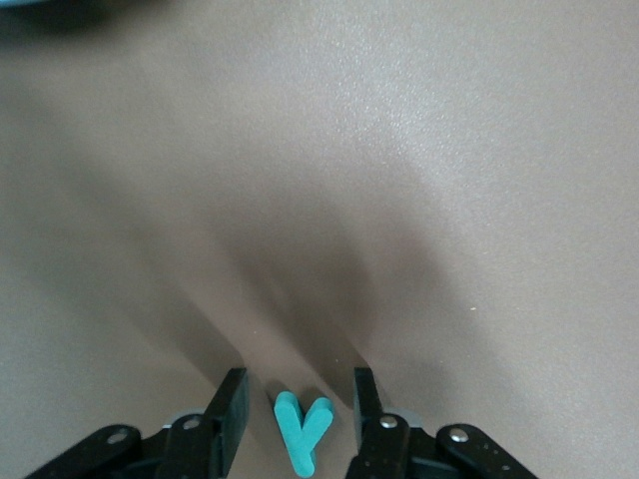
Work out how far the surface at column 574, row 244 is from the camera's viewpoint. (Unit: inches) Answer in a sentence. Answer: Seen from the camera, the surface at column 574, row 244 lies at a depth of 5.5 in.
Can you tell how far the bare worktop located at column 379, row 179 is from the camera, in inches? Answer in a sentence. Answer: Seen from the camera, the bare worktop located at column 379, row 179 lies at a depth of 5.5 in.
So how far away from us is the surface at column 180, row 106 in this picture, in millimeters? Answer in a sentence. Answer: From the viewpoint of this photo, the surface at column 180, row 106 is 140 mm away.
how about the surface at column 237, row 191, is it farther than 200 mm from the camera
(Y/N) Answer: N
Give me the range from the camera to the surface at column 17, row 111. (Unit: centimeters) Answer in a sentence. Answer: Along the camera's viewing axis, the surface at column 17, row 111 is 14.4 cm out.
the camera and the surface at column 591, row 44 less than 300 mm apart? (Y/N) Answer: Y
